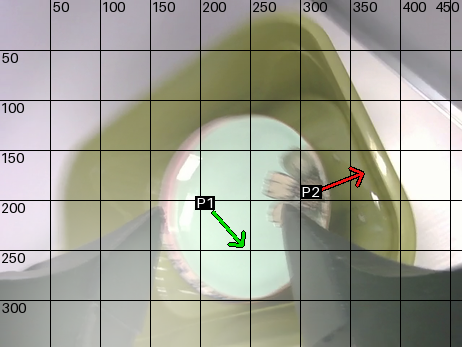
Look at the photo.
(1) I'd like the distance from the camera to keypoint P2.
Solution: That's 31.6 centimetres.
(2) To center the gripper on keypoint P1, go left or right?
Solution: Easy: right.
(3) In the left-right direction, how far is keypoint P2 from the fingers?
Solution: For keypoint P2: 15.0 centimetres to the right.
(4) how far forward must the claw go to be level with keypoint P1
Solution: Keypoint P1: 6.0 centimetres.
